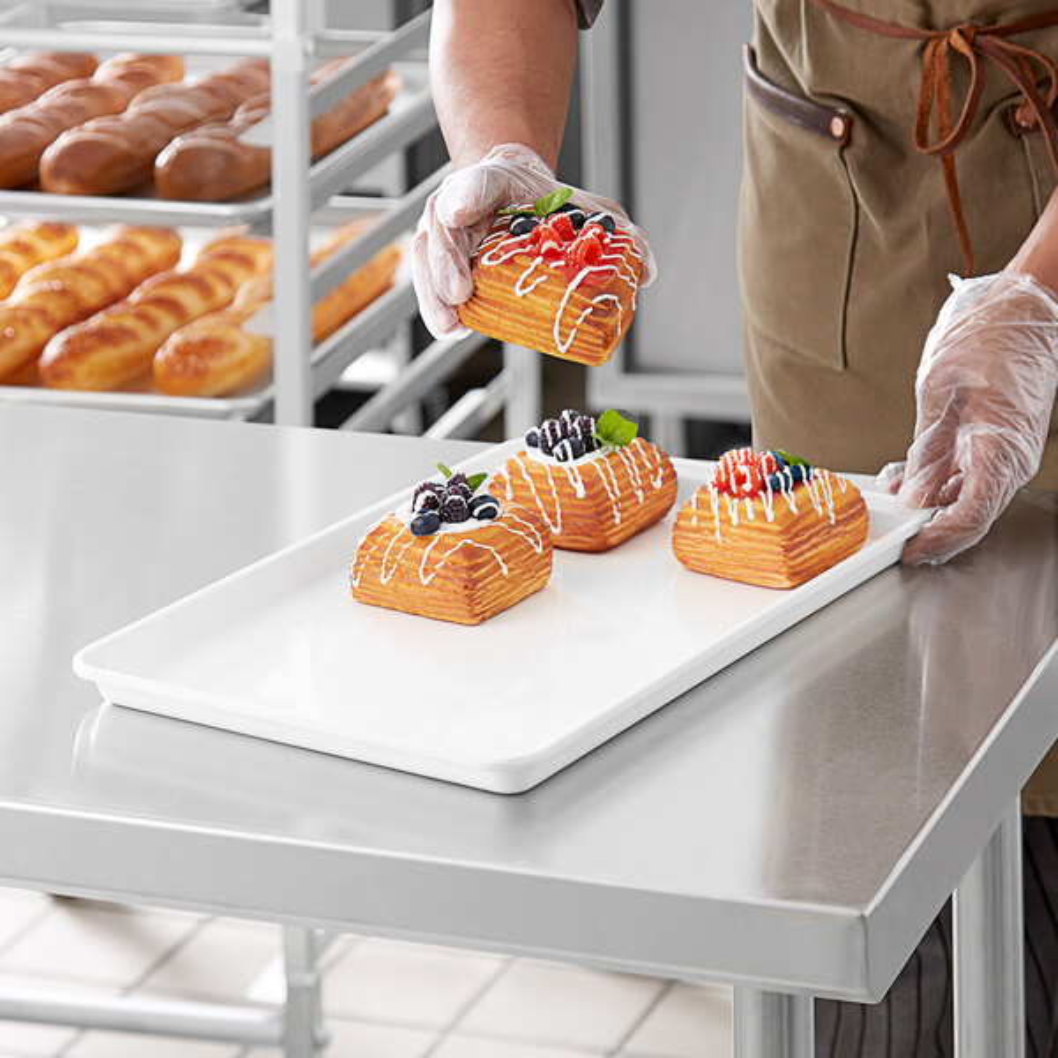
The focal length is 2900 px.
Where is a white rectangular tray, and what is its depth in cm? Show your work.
Pixel: (455, 674)
Edge pixels: (81, 674), (893, 561)
Apparent size = sqrt((893 - 81)^2 + (674 - 561)^2) = 820 px
True size: about 43.7 cm
Distance = focal length * true size / apparent size = 2900 * 43.7 / 820 = 154.5 cm
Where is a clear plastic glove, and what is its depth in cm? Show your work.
Pixel: (473, 223)
Edge pixels: (411, 272), (582, 191)
Apparent size = sqrt((582 - 411)^2 + (272 - 191)^2) = 189 px
True size: about 11.7 cm
Distance = focal length * true size / apparent size = 2900 * 11.7 / 189 = 179.5 cm
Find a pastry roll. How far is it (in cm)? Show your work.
Pixel: (769, 521)
Edge pixels: (674, 528), (866, 514)
Apparent size = sqrt((866 - 674)^2 + (528 - 514)^2) = 193 px
True size: about 11.0 cm
Distance = focal length * true size / apparent size = 2900 * 11.0 / 193 = 165.3 cm
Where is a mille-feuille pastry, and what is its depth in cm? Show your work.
Pixel: (452, 554)
Edge pixels: (350, 566), (551, 542)
Apparent size = sqrt((551 - 350)^2 + (566 - 542)^2) = 202 px
True size: about 11.3 cm
Distance = focal length * true size / apparent size = 2900 * 11.3 / 202 = 162.2 cm
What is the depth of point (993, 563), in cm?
172.1
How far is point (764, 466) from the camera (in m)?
1.706
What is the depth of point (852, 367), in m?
2.183
